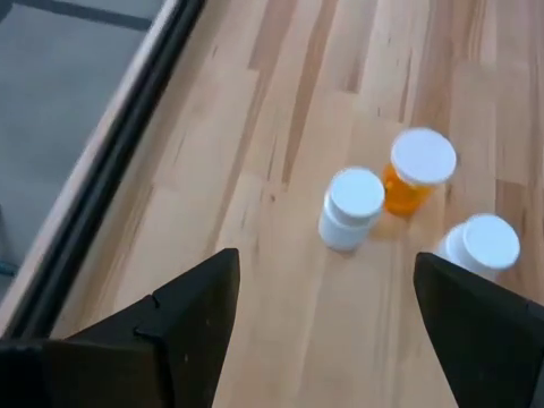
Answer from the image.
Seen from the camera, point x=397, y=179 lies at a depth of 26 cm.
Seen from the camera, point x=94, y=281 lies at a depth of 29 cm.
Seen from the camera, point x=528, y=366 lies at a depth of 6 cm.
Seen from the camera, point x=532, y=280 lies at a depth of 27 cm.
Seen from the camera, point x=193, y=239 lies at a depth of 30 cm.
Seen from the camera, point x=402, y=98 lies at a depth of 35 cm.
